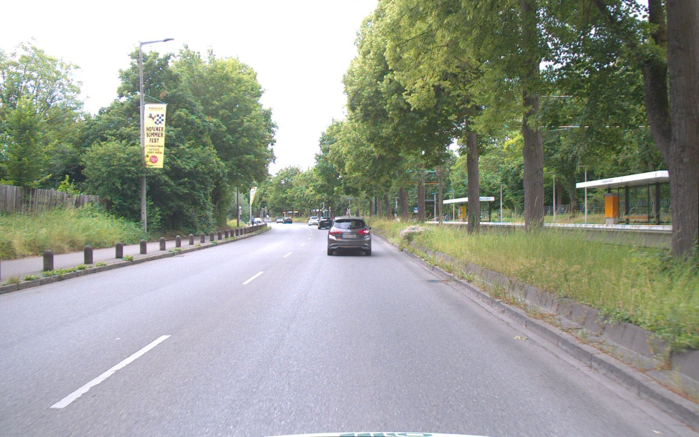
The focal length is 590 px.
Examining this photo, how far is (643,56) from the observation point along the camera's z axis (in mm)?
10316

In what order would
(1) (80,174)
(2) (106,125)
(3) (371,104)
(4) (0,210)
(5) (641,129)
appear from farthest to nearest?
(1) (80,174), (2) (106,125), (4) (0,210), (3) (371,104), (5) (641,129)

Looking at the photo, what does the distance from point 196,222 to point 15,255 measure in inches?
940

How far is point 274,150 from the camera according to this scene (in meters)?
59.7

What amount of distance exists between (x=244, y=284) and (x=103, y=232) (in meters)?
16.4

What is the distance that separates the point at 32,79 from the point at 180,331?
114ft

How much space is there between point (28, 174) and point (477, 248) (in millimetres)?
20521

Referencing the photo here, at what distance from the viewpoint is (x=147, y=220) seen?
34359 mm

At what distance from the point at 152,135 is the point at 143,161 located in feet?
4.97

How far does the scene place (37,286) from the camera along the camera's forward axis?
1394 cm

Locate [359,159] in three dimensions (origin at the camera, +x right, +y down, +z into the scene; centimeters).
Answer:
(28, -364, 4050)

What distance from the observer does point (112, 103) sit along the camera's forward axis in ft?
131

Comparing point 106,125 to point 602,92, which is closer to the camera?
point 602,92

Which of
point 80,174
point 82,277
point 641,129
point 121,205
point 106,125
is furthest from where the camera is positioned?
point 80,174

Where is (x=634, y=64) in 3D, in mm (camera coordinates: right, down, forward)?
(4929, -2533, 10399)

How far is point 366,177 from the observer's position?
134 ft

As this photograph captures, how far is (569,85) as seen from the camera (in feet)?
40.0

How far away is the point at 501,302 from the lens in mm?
10106

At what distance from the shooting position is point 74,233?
968 inches

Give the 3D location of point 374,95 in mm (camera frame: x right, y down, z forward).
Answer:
(704, -4221, 21908)

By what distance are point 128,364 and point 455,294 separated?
727 centimetres

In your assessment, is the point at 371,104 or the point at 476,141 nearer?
the point at 371,104

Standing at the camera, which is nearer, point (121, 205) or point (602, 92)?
point (602, 92)
